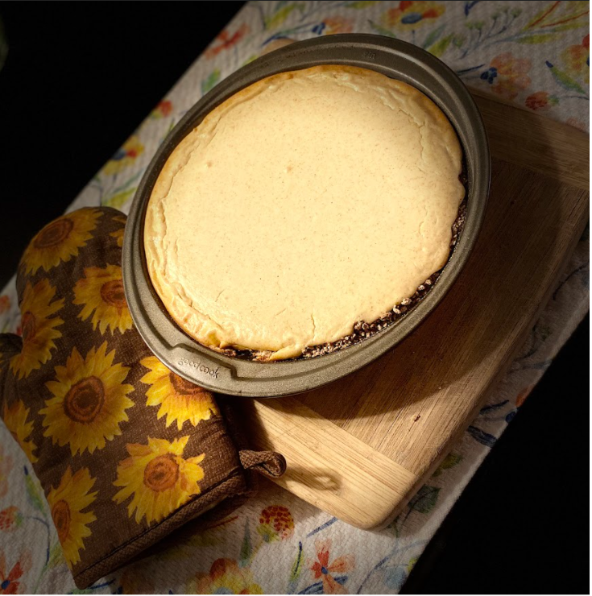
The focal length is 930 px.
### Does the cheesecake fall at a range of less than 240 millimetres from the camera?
no

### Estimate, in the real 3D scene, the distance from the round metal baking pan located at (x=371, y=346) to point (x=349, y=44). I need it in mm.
212 millimetres

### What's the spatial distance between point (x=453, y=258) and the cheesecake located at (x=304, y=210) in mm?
101 millimetres

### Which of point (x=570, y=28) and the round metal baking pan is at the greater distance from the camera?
point (x=570, y=28)

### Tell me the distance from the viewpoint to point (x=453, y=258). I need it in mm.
525 millimetres

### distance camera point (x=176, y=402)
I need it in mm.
576 millimetres

